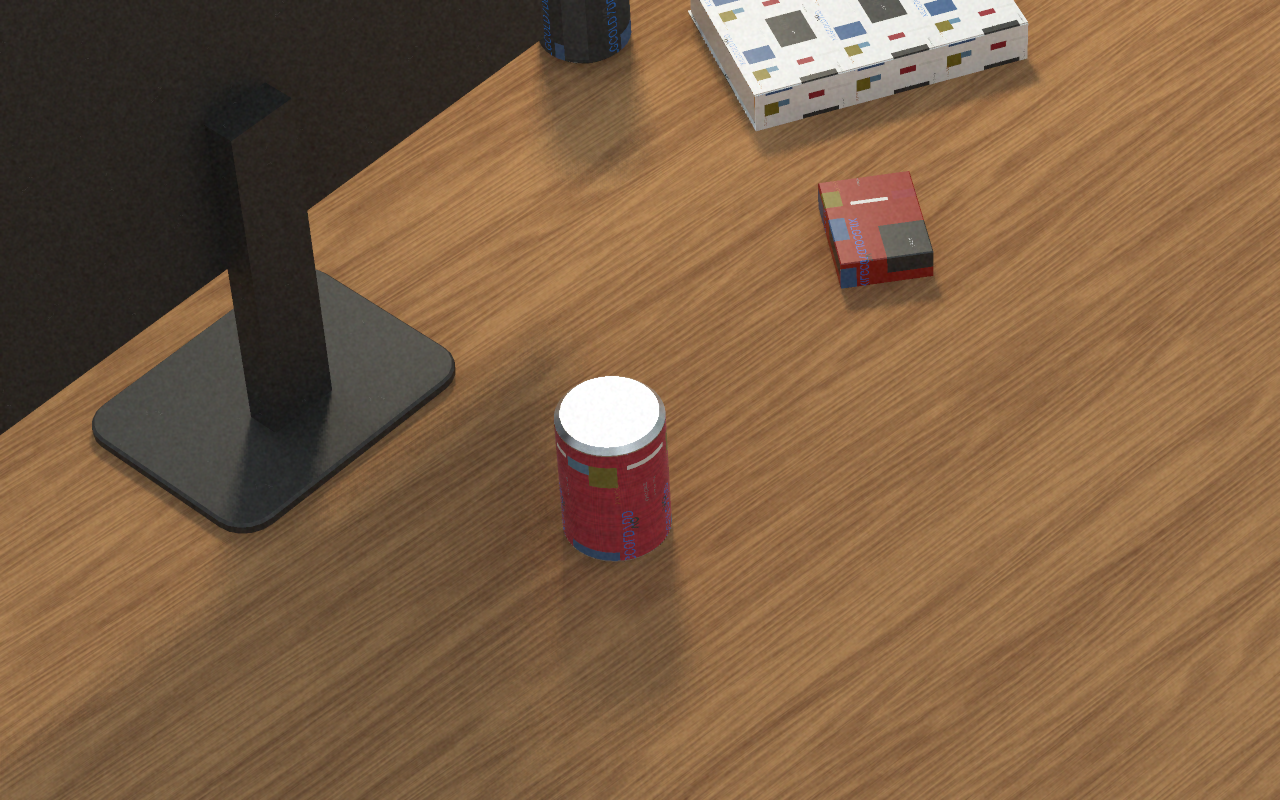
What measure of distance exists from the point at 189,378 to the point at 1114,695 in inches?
27.46

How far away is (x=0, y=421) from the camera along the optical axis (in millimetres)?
2695

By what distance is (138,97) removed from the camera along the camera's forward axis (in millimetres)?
2649

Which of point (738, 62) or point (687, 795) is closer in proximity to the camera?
point (687, 795)

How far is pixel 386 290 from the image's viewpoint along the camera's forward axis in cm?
300.0

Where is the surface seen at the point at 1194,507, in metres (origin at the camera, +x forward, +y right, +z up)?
(2.813, 0.374, -0.073)

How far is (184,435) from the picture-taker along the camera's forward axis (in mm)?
2891

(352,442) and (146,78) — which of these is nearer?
(146,78)

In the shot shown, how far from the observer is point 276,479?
2.857 m

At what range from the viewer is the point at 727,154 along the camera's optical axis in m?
3.087

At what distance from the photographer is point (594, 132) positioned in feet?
10.207

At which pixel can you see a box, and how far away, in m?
(875,229), 2.986 m

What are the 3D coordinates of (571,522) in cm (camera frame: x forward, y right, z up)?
(279.0, -4.6, -8.2)

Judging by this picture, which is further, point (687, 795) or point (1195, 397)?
point (1195, 397)

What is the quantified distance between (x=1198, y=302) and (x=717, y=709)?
503 mm

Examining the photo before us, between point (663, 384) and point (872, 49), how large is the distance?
0.352 meters

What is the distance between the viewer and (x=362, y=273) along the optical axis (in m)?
3.014

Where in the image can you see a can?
(613, 468)

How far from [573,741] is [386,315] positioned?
16.40 inches
